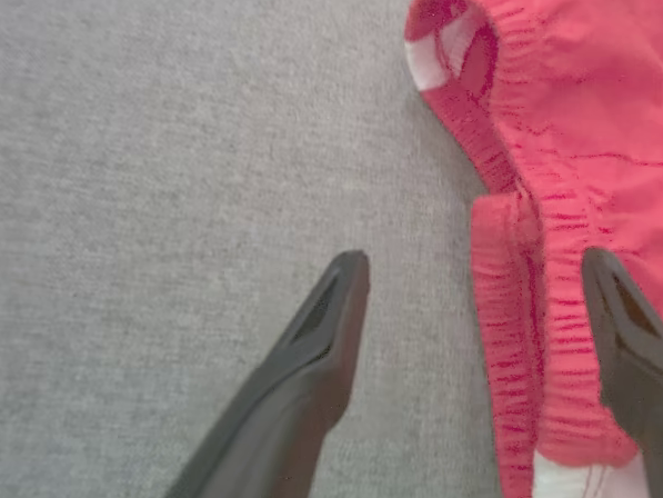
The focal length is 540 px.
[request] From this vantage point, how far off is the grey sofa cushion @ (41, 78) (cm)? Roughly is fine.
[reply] 18 cm
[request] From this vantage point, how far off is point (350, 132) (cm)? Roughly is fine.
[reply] 19 cm
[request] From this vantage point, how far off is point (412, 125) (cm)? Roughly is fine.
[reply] 19 cm
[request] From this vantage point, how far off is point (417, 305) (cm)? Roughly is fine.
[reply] 17 cm
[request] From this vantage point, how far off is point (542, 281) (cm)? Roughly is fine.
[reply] 14 cm
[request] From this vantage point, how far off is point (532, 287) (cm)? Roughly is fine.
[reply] 15 cm
